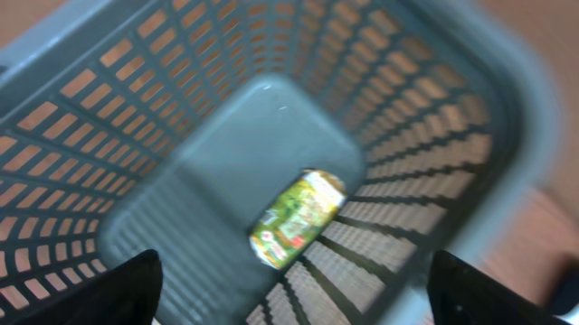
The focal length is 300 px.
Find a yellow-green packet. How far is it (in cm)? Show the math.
Pixel: (302, 211)
Opposite edges: (259, 258), (333, 176)
Size in the image = √((333 − 259)² + (258 − 176)²) = 110 px
True size ≈ 15.2 cm
Distance = focal length × true size ÷ size in the image = 300 × 15.2 ÷ 110 = 41.5 cm
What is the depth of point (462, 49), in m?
0.216
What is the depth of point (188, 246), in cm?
40.0
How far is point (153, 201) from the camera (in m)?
0.405
